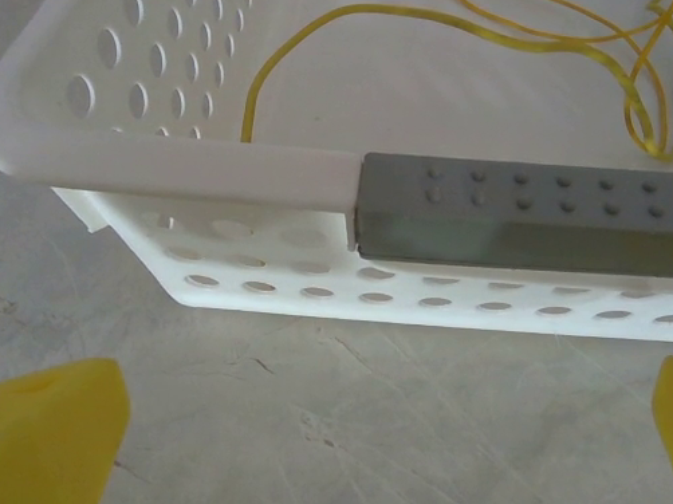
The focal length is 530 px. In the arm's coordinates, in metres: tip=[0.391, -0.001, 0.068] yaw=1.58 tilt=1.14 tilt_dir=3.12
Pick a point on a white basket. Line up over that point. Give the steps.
White basket: at (153, 35)
Spot straight below the gripper: (379, 452)
Offset right in the image ~ -0.059 m
Offset up in the image ~ 0.084 m
Image right, in the arm's axes = (cos(yaw), sin(yaw)) = (cos(1.58), sin(1.58)) = (-0.009, 1.000)
Image up, in the arm's axes = (-sin(yaw), cos(yaw)) = (-1.000, -0.009)
Move = offset right * image right + offset up * image up = -0.059 * (-0.009, 1.000) + 0.084 * (-1.000, -0.009) = (-0.083, -0.060) m
Target = tip + move = (0.391, -0.001) + (-0.083, -0.060) = (0.308, -0.061) m
Length of the move = sqrt((-0.083)**2 + (-0.060)**2) = 0.102 m
Already lined up (within 0.02 m)? 0.102 >= 0.02, so no
